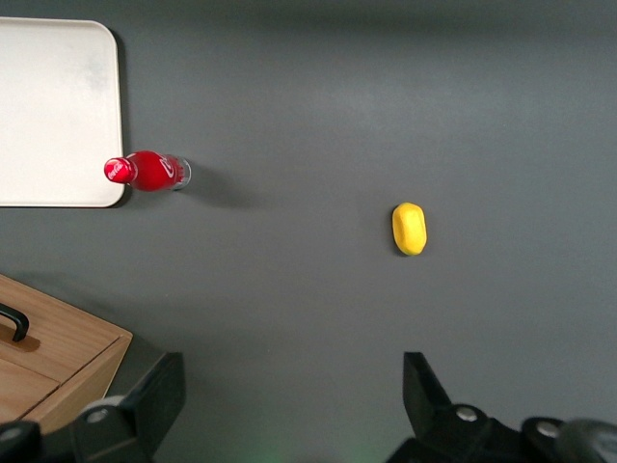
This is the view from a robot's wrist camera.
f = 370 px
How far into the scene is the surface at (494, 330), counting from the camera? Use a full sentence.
The estimated depth of the surface at (494, 330) from the camera is 639 mm.

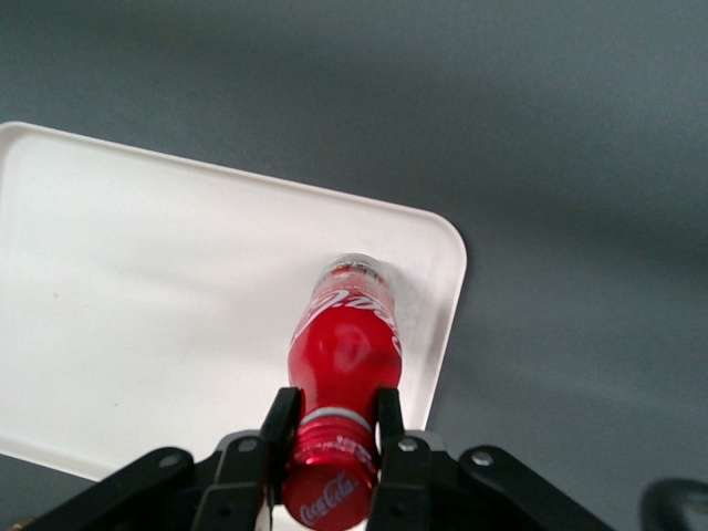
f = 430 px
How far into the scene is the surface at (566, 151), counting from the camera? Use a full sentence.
The estimated depth of the surface at (566, 151) from the camera is 295 mm.

